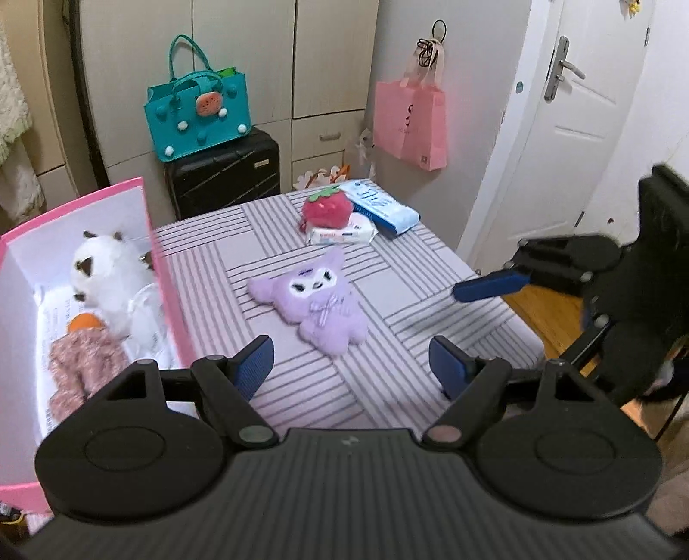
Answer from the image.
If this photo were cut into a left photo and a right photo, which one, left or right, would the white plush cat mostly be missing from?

right

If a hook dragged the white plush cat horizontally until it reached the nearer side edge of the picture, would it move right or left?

left

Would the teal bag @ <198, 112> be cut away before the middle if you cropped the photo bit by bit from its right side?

no

